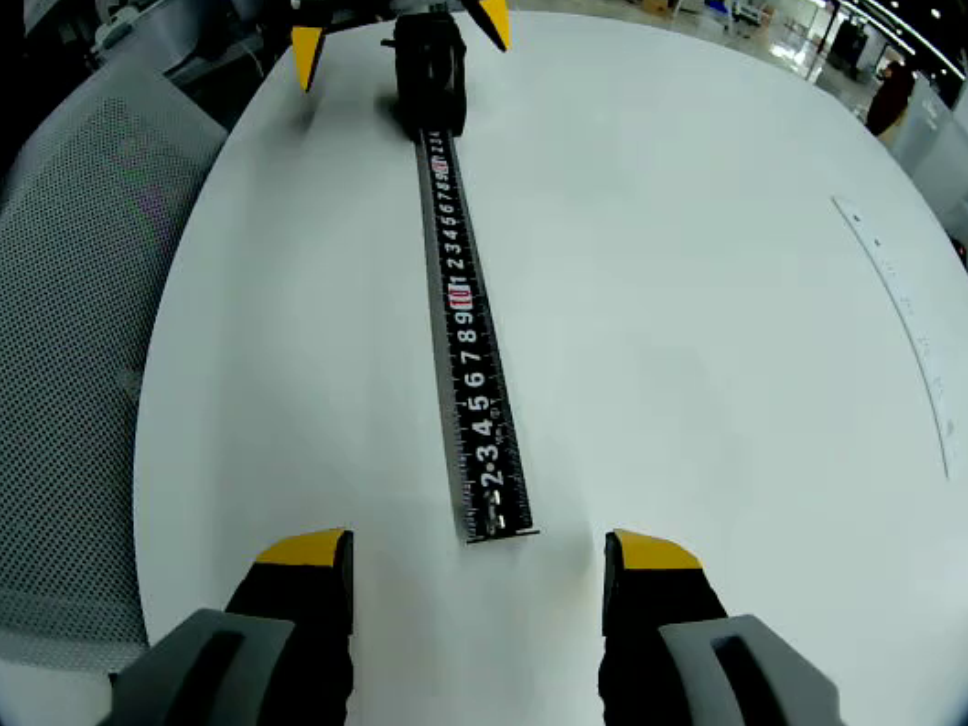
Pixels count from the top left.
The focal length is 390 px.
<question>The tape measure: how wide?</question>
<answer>Width-wise, the tape measure comes in at 26 mm.</answer>
